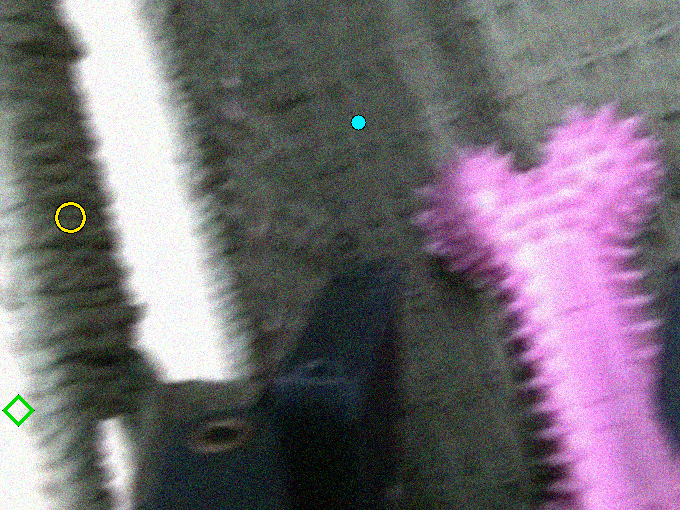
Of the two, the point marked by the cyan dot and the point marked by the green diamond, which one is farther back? the point marked by the green diamond
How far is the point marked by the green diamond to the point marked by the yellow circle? ~6.8 inches
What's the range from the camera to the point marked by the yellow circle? ~3.9 inches
